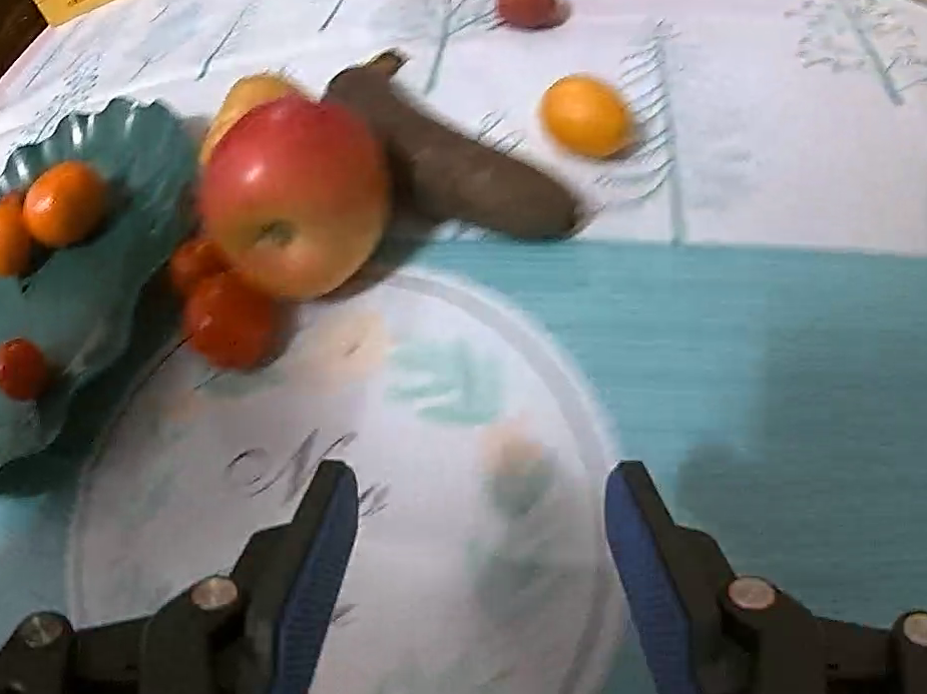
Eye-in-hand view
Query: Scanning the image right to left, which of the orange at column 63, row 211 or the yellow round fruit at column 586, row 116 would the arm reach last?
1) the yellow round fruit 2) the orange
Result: 2)
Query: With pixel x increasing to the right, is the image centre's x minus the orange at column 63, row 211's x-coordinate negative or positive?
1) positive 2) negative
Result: 1)
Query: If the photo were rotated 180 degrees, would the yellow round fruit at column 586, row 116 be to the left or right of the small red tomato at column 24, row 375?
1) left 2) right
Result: 1)
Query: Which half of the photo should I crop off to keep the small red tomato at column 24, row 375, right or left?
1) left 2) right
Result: 2)
